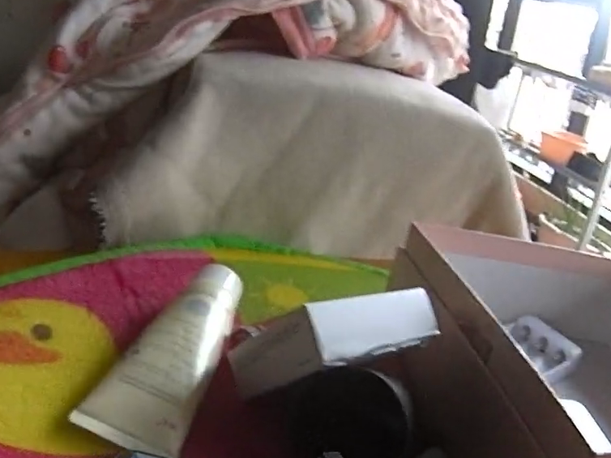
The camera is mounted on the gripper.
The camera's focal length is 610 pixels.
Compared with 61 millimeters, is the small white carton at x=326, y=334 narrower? Yes
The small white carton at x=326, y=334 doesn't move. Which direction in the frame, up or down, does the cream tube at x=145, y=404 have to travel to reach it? Up
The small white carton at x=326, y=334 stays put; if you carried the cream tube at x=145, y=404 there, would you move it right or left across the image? Right
